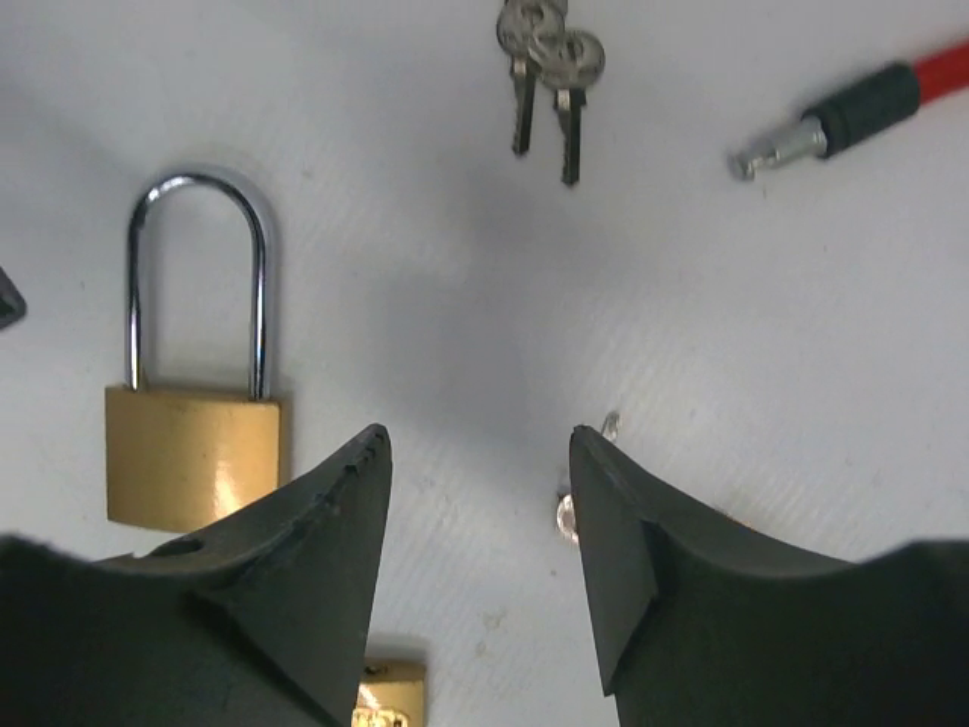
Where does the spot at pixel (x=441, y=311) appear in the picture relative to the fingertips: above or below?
Above

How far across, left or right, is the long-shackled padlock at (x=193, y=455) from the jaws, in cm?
Left 9.0 cm

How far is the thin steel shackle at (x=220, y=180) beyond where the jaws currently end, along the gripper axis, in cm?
7.9 cm

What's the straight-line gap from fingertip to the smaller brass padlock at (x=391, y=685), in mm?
110 mm

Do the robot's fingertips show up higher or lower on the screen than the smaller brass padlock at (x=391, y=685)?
Higher

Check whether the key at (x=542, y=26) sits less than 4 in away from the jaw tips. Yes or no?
No

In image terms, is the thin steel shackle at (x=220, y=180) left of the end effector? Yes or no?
Yes

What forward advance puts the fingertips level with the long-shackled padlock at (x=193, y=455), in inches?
0.5 in

